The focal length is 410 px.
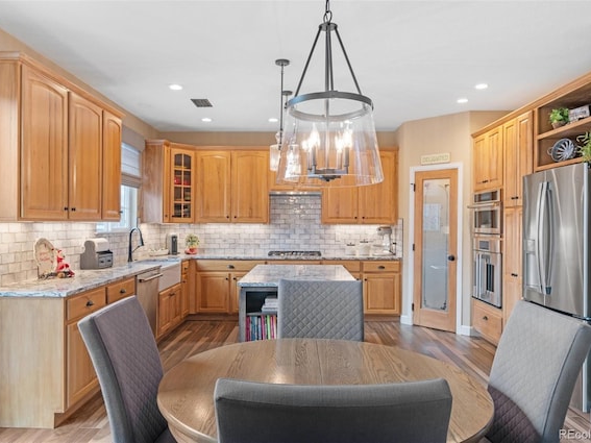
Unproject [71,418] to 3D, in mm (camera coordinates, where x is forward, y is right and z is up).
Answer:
(2711, -1503, -1321)

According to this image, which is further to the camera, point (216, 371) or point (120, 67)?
point (120, 67)

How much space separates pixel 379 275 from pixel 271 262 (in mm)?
1452

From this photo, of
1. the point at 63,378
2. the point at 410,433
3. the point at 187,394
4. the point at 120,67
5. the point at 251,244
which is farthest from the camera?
the point at 251,244

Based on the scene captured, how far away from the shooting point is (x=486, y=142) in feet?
14.7

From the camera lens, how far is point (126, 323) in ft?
5.09

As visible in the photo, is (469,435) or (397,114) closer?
(469,435)

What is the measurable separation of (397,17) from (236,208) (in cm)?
360

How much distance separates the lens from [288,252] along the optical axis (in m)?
5.84

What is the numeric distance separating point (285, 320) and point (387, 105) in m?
3.20

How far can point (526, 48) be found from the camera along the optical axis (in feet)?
10.2

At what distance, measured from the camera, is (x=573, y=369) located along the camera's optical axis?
130cm

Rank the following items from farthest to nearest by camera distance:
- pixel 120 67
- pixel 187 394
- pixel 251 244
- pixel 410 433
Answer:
pixel 251 244
pixel 120 67
pixel 187 394
pixel 410 433

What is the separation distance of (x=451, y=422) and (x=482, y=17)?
8.41 ft

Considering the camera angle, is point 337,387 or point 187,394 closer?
point 337,387

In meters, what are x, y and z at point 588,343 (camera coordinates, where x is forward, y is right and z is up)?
(1.30, 0.93, -0.39)

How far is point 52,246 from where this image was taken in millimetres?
3173

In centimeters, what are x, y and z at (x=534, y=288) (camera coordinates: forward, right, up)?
(332, 194, -54)

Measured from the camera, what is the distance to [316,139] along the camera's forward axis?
1798 mm

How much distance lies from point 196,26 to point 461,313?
4146 mm

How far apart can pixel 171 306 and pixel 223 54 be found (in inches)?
113

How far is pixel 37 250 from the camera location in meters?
3.00

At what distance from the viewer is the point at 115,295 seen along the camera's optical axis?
3.23m
